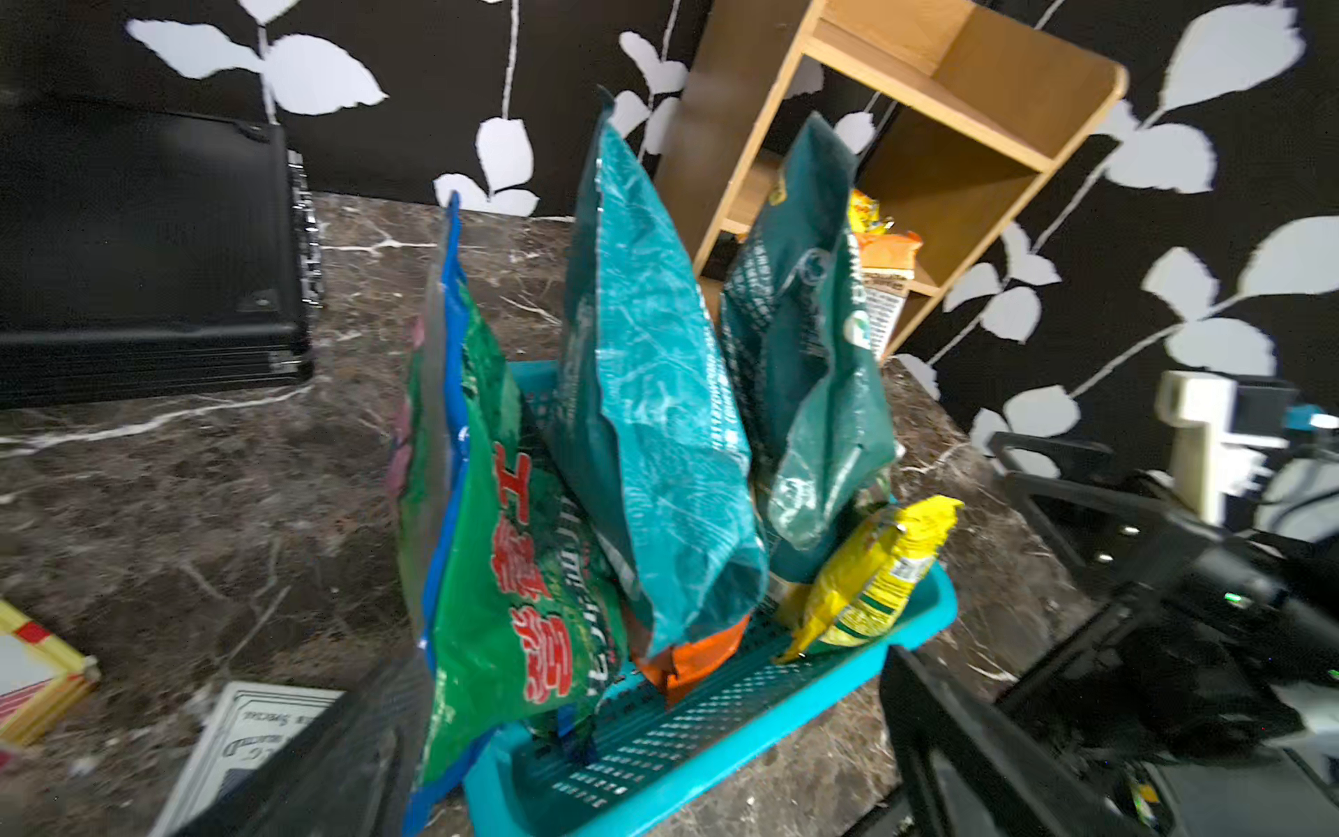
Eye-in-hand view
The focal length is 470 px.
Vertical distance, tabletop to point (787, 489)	22.2 centimeters
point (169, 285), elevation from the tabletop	6.0 centimeters
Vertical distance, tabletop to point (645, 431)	24.3 centimeters
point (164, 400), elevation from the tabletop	0.0 centimeters
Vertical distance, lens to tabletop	34.9 centimeters
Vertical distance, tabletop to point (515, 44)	17.8 centimeters
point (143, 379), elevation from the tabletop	2.0 centimeters
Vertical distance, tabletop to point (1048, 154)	32.4 centimeters
